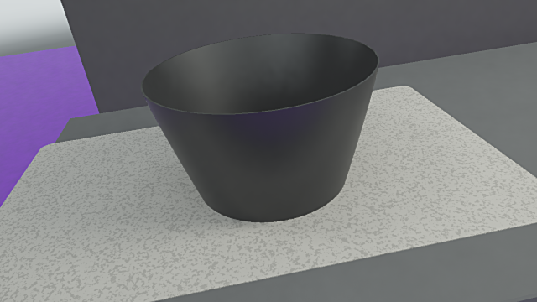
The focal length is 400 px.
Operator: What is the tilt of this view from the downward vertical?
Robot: 60°
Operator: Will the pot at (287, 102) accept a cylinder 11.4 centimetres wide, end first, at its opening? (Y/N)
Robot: Y
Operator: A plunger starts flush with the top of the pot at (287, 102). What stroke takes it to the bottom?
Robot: 12.9 centimetres
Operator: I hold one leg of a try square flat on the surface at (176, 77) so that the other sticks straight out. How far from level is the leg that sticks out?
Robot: 12°
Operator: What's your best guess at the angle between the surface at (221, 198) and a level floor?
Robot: 75°
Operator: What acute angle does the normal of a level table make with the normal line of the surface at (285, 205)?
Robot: 75°
